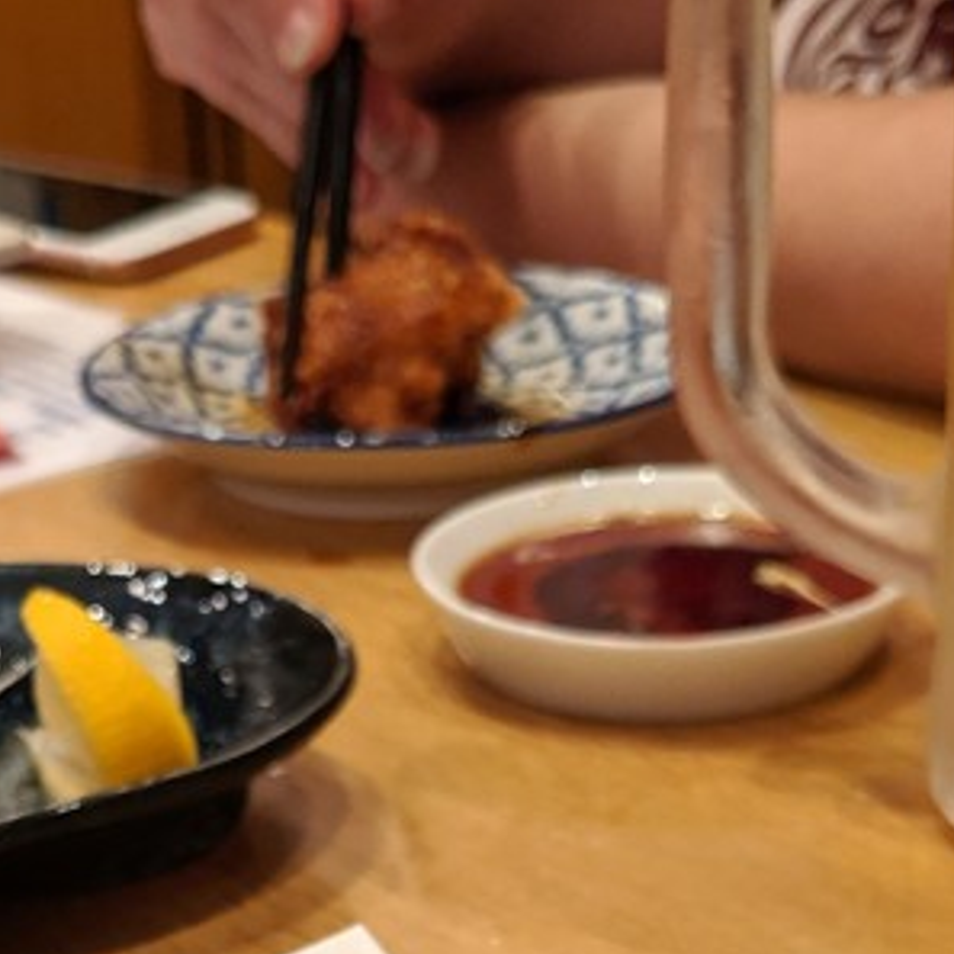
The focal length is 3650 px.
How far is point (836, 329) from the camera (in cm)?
75.4
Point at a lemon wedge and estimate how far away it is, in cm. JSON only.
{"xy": [101, 701], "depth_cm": 57.6}
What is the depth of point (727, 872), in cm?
58.4
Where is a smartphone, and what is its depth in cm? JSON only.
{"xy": [56, 200], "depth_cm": 97.4}
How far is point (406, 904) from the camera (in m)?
0.581
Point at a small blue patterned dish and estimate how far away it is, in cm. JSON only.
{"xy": [396, 473], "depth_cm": 71.5}
